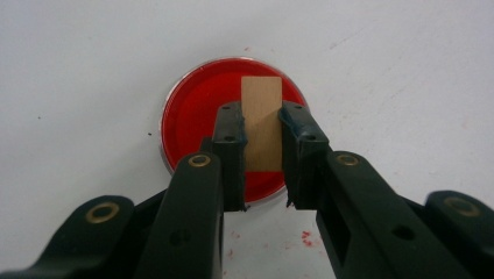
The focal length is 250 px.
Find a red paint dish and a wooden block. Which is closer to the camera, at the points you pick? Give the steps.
Red paint dish: at (206, 90), depth ≈ 13.2 cm
Wooden block: at (261, 87), depth ≈ 9.9 cm
Depths: 9.9 < 13.2
Closer to the camera: wooden block
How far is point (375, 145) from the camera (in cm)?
14.6
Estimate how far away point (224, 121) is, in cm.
9.3
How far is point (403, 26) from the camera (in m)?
0.160
